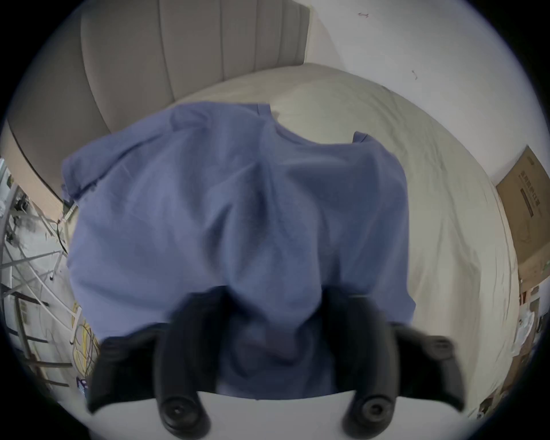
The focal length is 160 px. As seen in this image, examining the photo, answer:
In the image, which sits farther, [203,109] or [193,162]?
[203,109]

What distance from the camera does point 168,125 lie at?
20.0cm

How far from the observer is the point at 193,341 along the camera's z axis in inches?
2.46

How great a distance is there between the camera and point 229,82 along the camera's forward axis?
314mm

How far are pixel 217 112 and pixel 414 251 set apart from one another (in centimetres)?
31.7

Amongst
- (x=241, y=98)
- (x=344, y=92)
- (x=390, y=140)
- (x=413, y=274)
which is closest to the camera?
(x=413, y=274)

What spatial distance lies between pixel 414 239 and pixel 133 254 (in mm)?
261

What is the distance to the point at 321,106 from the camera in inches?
9.40

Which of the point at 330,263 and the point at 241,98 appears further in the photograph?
the point at 241,98

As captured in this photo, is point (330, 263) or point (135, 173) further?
point (135, 173)

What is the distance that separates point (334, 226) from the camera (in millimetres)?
143

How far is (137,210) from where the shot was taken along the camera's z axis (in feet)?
0.494

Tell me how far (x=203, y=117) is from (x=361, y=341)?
31.5 centimetres

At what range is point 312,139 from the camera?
0.597ft

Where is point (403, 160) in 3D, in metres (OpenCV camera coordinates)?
(0.193, -0.091, 0.185)

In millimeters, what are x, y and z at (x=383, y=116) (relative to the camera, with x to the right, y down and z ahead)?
(241, -231, 261)

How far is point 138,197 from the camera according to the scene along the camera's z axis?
158 mm

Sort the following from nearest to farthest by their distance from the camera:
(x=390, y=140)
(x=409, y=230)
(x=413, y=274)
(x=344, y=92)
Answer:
(x=413, y=274) → (x=409, y=230) → (x=390, y=140) → (x=344, y=92)

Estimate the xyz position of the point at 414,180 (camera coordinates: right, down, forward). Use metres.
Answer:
(0.192, -0.056, 0.167)

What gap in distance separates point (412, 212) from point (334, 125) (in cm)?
16.3

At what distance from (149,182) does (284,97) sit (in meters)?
0.268

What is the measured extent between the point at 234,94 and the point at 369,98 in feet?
1.213

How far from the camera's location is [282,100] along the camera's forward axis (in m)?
0.241
